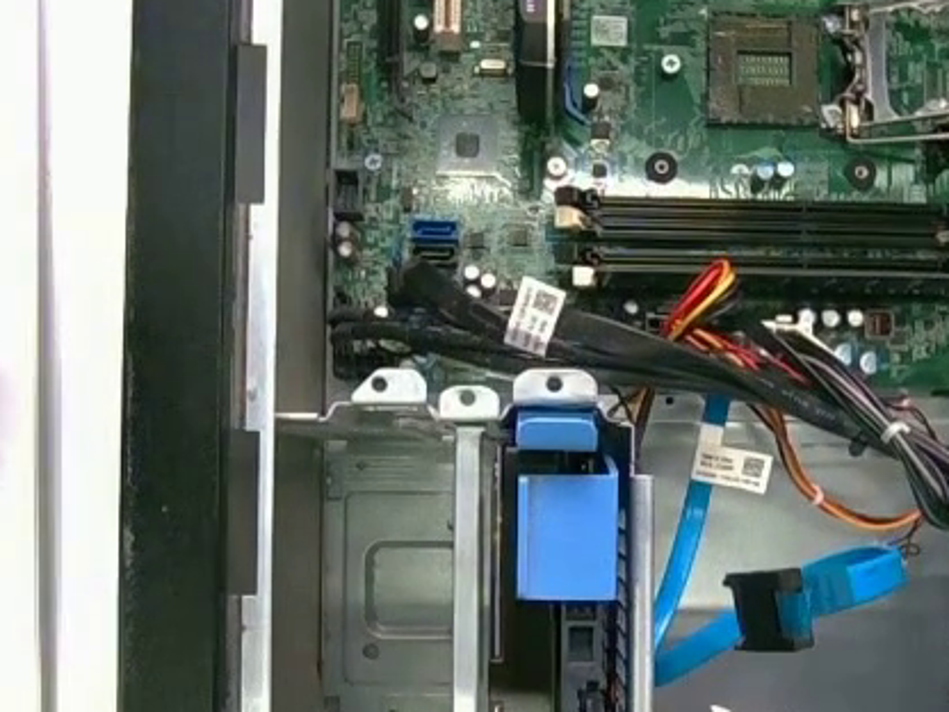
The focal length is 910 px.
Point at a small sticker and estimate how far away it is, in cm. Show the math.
Location: (728, 466)
Edges: (694, 459), (770, 476)
Size in the image = √((770 − 694)² + (476 − 459)²) = 78 px
Real size ≈ 2.4 cm
Depth = focal length × real size / size in the image = 910 × 2.4 / 78 = 28.0 cm
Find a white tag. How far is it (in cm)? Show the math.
Location: (541, 304)
Edges: (522, 348), (546, 283)
Size in the image = √((546 − 522)² + (348 − 283)²) = 69 px
Real size ≈ 2.1 cm
Depth = focal length × real size / size in the image = 910 × 2.1 / 69 = 27.7 cm
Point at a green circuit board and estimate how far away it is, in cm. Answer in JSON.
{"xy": [439, 144], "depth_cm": 32.9}
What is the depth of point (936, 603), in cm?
34.9
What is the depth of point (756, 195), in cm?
33.3
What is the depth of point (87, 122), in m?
0.342
